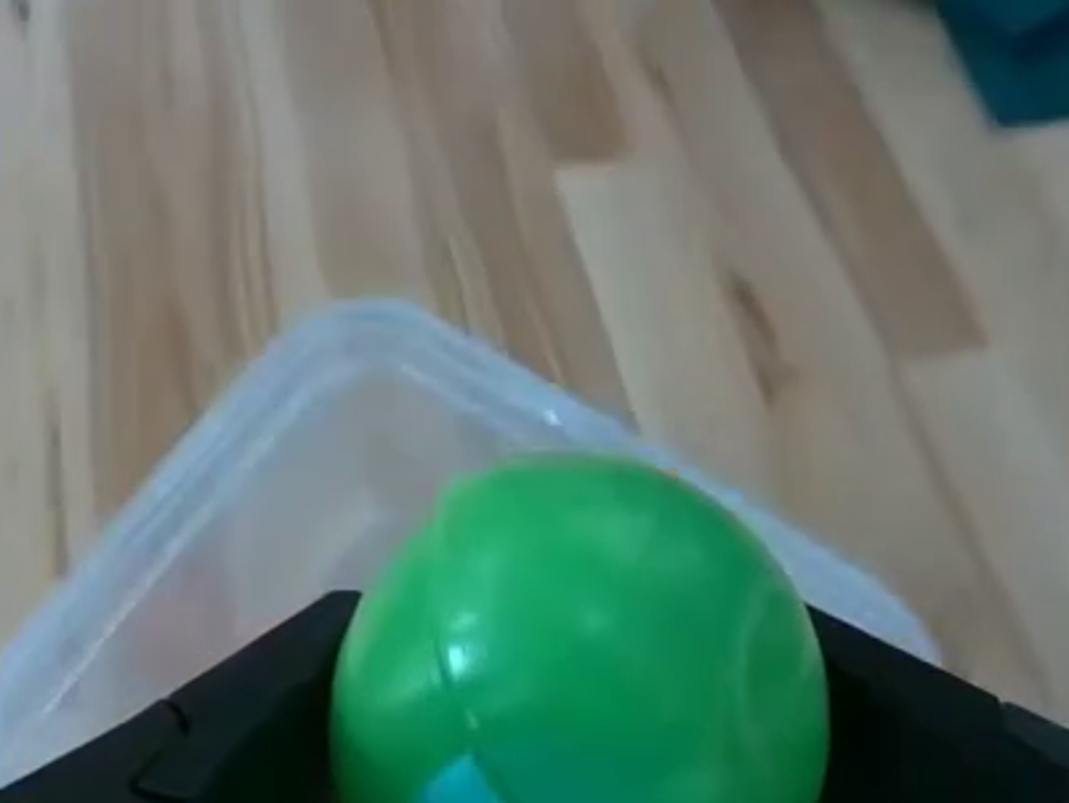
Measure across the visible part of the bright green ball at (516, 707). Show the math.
Actual size ≈ 4.5 cm
Opposite edges: (333, 707), (825, 707)
Size in the image = 825 - 333 = 492 px
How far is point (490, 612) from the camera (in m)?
0.07
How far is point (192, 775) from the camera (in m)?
0.06
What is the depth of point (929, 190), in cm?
31.4
